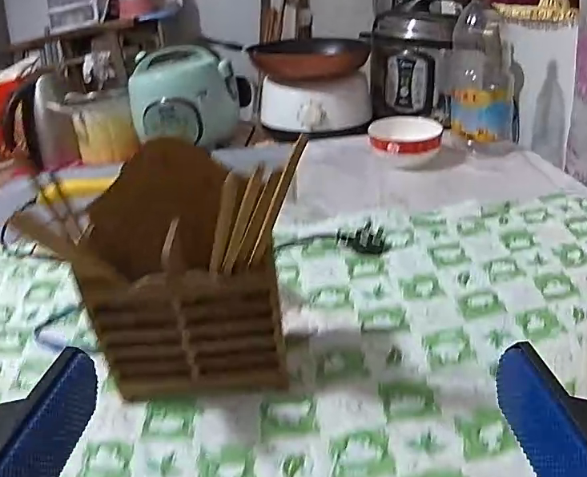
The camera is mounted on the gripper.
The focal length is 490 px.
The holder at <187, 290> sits 13 in from the camera.
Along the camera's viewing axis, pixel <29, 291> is 21 in out.
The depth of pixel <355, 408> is 14 in.
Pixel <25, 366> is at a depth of 16 in.
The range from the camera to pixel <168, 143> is 14 in.
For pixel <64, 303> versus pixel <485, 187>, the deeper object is pixel <485, 187>.
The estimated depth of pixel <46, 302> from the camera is 20 in.
